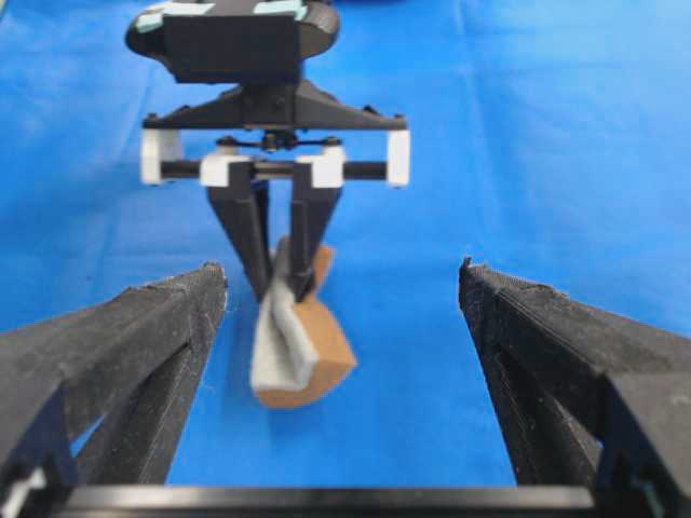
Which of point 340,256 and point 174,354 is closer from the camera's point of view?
point 174,354

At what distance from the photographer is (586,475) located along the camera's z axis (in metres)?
0.12

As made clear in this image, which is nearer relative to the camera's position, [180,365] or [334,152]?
[180,365]

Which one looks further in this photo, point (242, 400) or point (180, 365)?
point (242, 400)

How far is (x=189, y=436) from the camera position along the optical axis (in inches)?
14.96

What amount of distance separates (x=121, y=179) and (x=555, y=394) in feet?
1.47

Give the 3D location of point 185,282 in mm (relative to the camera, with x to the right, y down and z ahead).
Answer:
(-31, 6, 145)

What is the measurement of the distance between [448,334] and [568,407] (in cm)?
30.5

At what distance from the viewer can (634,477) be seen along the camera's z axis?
0.09m

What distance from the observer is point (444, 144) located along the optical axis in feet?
1.64

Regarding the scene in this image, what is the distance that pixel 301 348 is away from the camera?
1.121ft

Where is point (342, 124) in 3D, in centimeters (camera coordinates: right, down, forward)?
(0.4, -6.4, 33.7)

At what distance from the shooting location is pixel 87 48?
616mm

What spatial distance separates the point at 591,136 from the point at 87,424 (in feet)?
1.53

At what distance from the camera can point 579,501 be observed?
0.281 feet

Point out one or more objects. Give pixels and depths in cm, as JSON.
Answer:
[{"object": "sponge", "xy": [297, 335], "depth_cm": 34.7}]

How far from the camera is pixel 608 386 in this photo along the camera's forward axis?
0.09m

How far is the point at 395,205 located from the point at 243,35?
0.21m
